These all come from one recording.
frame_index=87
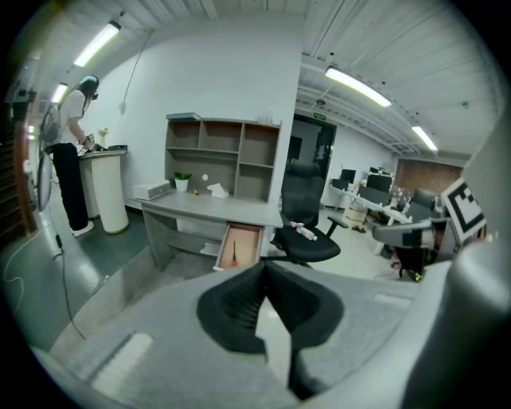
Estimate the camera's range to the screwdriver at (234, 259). The screwdriver at (234, 259) sits about 59 centimeters away.
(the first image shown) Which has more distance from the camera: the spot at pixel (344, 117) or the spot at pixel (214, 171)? My answer is the spot at pixel (344, 117).
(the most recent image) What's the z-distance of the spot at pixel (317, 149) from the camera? About 368 centimeters.
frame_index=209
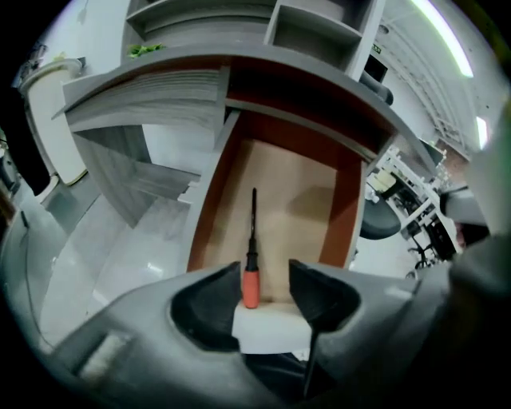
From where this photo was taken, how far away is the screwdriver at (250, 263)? Its depth is about 15 centimeters.
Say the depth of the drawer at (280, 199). Close to 18 centimeters.
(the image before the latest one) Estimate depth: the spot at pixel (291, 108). I'd estimate 77 centimeters.
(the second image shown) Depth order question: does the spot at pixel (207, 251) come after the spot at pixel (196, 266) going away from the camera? yes
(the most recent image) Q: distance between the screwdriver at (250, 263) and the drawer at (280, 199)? Estimated: 10 centimeters.
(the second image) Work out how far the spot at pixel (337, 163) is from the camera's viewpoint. Close to 17 centimeters.
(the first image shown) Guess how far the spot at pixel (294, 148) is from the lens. Close to 394 centimeters.
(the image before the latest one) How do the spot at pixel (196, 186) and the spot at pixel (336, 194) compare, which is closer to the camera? I'd say the spot at pixel (196, 186).
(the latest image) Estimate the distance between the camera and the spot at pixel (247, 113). Maybe 13 centimeters.
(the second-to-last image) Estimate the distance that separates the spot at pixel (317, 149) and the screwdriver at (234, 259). 429 centimeters or so.
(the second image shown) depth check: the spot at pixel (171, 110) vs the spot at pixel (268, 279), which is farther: I'd go with the spot at pixel (268, 279).
